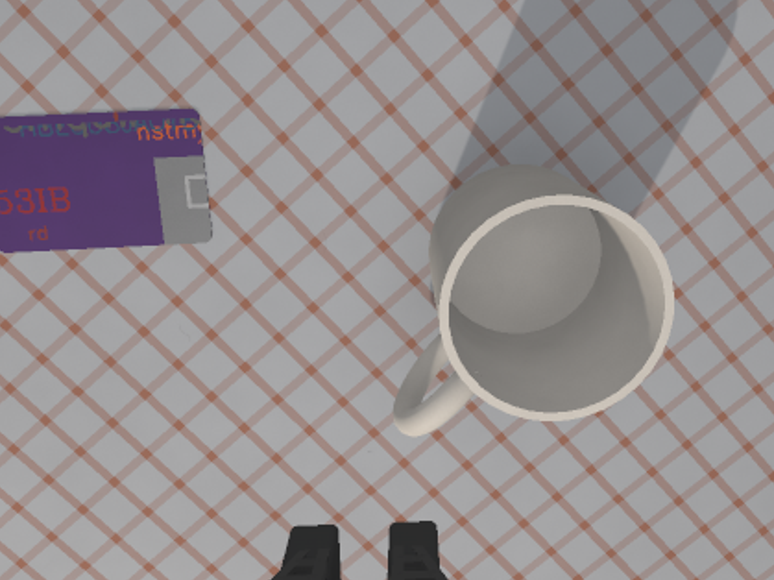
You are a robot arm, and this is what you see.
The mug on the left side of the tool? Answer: no
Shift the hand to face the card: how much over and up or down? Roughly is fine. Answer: left by 12 cm and up by 5 cm
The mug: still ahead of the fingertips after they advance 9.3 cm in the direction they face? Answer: yes
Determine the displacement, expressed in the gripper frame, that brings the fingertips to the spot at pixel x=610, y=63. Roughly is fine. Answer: right by 9 cm, up by 9 cm and forward by 17 cm
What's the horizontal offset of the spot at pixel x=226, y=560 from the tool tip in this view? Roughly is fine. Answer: left by 7 cm
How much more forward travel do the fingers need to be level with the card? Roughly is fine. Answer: 17 cm
